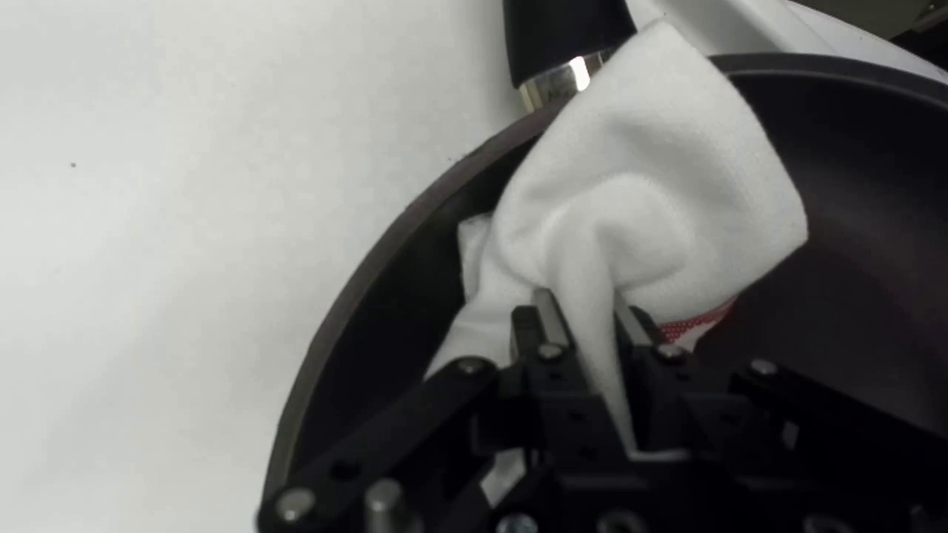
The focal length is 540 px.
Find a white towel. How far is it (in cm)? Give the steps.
Location: (649, 208)
Edges: (518, 170), (693, 316)
Span in the image = √((693 - 518)² + (316 - 170)²) = 228 px
Physical span ≈ 6.6 cm
Distance = focal length × physical span / span in the image = 540 × 6.6 / 228 = 15.6 cm
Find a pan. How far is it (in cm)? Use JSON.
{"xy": [840, 315], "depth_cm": 22.4}
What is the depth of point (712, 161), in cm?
13.8
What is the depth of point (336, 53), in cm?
21.5
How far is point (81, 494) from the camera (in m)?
0.21
